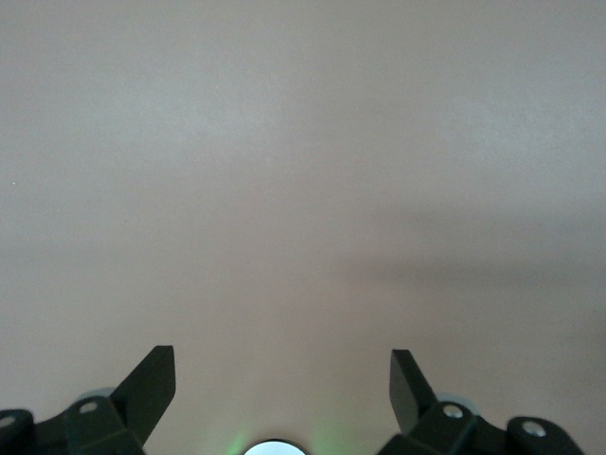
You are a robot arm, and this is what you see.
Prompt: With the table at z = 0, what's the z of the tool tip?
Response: 453 millimetres.

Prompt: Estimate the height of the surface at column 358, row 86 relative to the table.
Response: 0 millimetres.

